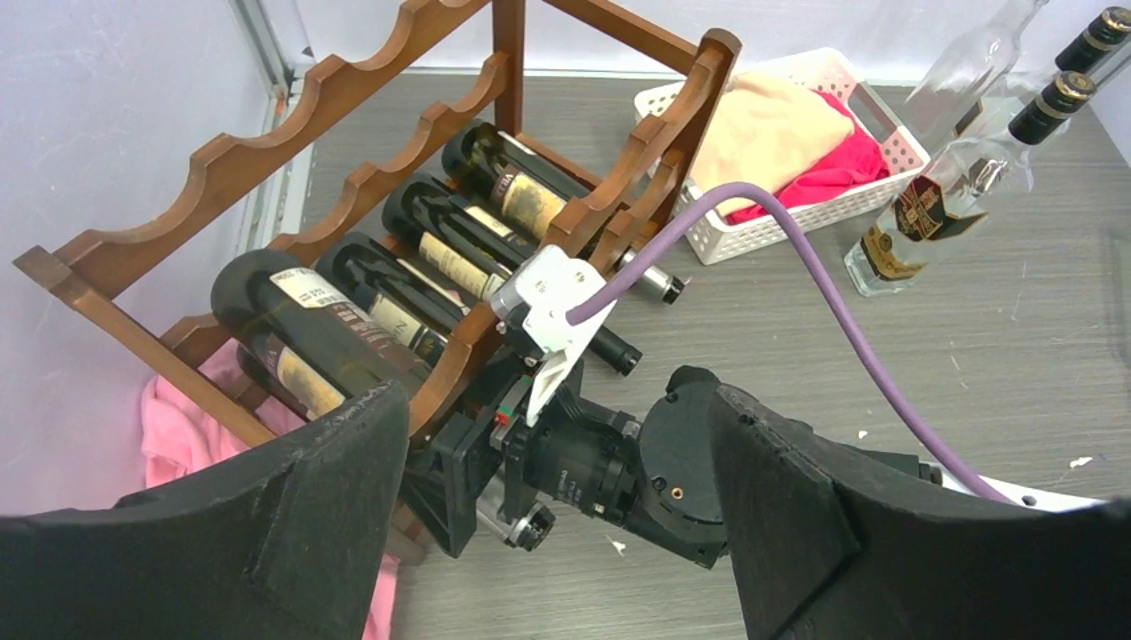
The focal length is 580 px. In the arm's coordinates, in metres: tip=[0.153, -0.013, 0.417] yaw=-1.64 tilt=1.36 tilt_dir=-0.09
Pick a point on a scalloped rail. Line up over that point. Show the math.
Scalloped rail: pixel (111, 256)
Where the gripper would land: (522, 560)
Error right in the image ≈ -0.235 m
Error up in the image ≈ 0.126 m
Image right, in the arm's axes = (cos(yaw), sin(yaw)) = (cos(-1.64), sin(-1.64)) = (-0.069, -0.998)
Image up, in the arm's axes = (-sin(yaw), cos(yaw)) = (0.998, -0.069)
Move = error right * image right + error up * image up = -0.235 * (-0.069, -0.998) + 0.126 * (0.998, -0.069) = (0.142, 0.226) m
New position = tip + move = (0.153, -0.013) + (0.142, 0.226) = (0.295, 0.213) m
Length of the move = sqrt(0.142^2 + 0.226^2) = 0.267 m
Lined up to begin with (within 0.02 m)? 0.267 >= 0.02, so no
